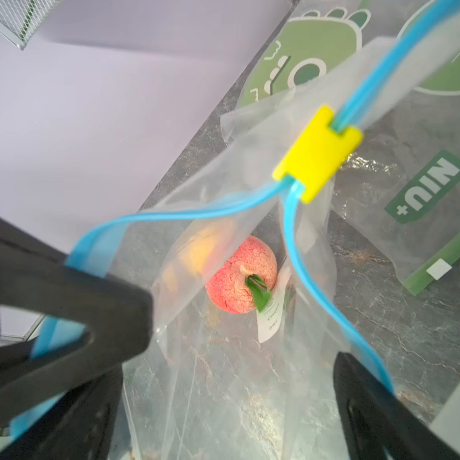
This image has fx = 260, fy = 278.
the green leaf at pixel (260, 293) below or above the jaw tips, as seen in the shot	Above.
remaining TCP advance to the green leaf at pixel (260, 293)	6.2 inches.
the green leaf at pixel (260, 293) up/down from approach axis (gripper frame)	3.9 inches down.
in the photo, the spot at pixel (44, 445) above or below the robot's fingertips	Below.
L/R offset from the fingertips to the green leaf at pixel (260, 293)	1.4 inches right.
